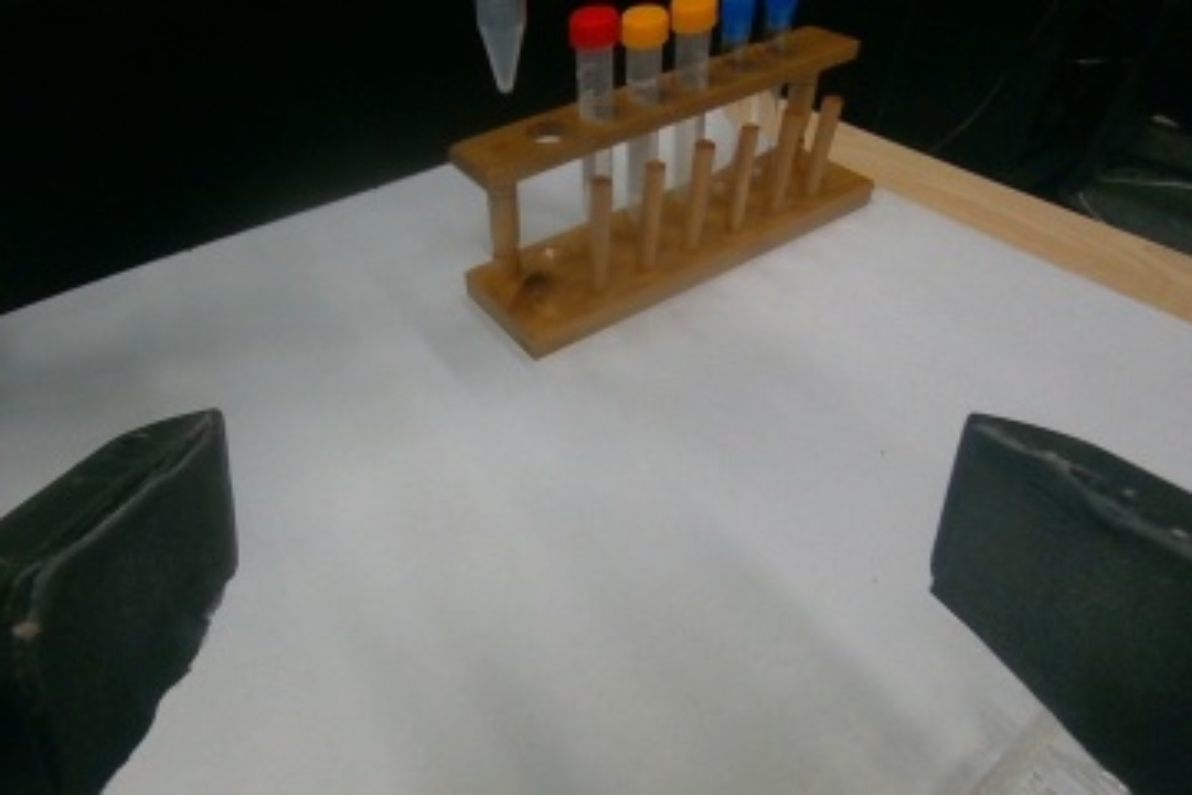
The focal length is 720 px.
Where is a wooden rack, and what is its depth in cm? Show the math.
Pixel: (561, 286)
Edge pixels: (643, 108), (700, 281)
Span in the image = sqrt((700 - 643)**2 + (281 - 108)**2) = 182 px
Actual span ~ 9.2 cm
Distance = focal length * actual span / span in the image = 720 * 9.2 / 182 = 36.4 cm
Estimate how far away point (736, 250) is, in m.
0.380
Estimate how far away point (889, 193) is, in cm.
43.1
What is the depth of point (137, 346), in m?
0.377
